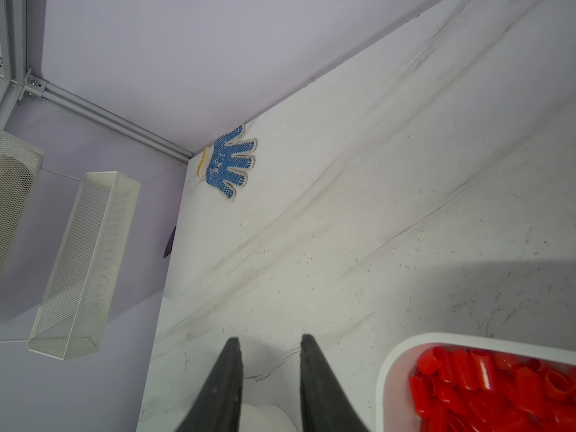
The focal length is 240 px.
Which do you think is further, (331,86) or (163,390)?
(163,390)

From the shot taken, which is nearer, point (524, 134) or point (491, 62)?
point (524, 134)

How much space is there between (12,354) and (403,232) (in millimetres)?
719

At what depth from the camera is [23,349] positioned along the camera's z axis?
44.2 centimetres

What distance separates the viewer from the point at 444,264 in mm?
236

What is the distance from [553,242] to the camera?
0.645 feet

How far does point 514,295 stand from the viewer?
0.202 meters

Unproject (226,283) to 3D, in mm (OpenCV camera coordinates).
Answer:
(-115, 115, 441)

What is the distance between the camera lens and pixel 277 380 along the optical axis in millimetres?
320

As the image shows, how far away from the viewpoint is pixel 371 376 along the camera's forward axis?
9.92 inches

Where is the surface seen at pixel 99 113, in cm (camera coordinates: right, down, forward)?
(-47.5, -24.0, 56.1)

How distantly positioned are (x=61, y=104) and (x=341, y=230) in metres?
0.679

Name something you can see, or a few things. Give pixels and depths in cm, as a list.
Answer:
- bench [374, 224]: 28.7 cm

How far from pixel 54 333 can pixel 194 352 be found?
0.293 meters

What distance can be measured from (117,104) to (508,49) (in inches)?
27.57

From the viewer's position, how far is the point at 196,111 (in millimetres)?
557

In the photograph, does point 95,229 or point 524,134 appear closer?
point 524,134

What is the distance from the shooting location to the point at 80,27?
0.374 metres
